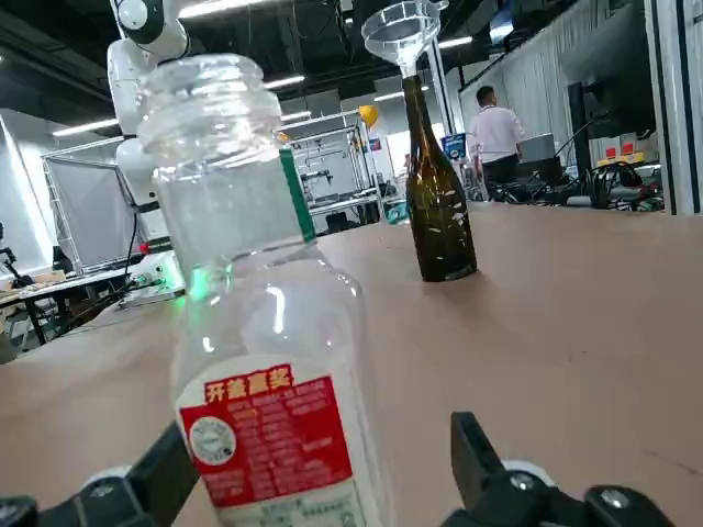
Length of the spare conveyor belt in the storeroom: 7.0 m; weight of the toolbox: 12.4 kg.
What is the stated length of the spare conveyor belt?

The stated length of the spare conveyor belt is 7.0 m.

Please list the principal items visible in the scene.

Two bottles, a funnel, a white robotic arm, a table, a monitor, cables, a person and gripper fingers

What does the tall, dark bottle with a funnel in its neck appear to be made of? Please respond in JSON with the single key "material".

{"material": "glass"}

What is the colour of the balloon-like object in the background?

Yellow-orange

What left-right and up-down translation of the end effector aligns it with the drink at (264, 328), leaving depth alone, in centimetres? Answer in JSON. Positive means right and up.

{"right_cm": -1, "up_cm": 5}

